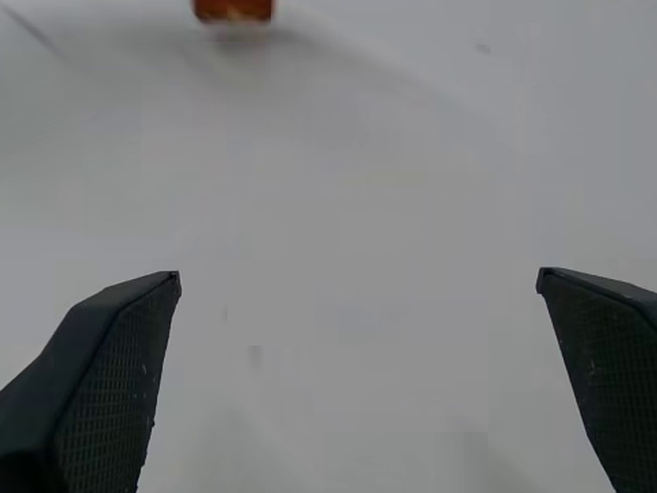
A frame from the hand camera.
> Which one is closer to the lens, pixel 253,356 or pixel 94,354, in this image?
Pixel 94,354 is in front.
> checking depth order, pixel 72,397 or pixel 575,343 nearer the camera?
Pixel 72,397 is the nearer one.
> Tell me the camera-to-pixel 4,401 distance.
It's 0.060m away.
